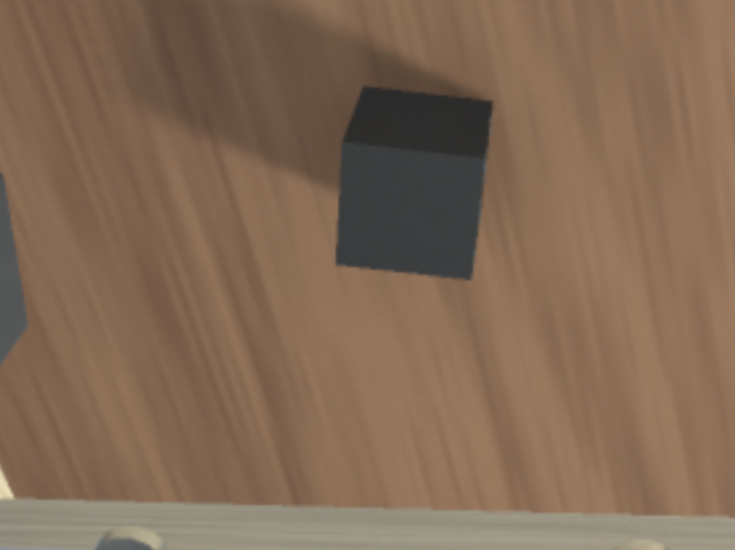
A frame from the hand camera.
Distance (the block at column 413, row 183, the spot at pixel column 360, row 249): 2 cm
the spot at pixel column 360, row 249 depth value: 28 cm
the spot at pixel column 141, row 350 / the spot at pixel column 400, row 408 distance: 7 cm
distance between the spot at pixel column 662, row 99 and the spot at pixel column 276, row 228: 10 cm
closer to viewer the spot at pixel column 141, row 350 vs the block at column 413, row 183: the block at column 413, row 183
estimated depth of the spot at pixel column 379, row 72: 29 cm
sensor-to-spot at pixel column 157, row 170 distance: 31 cm
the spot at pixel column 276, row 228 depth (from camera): 31 cm
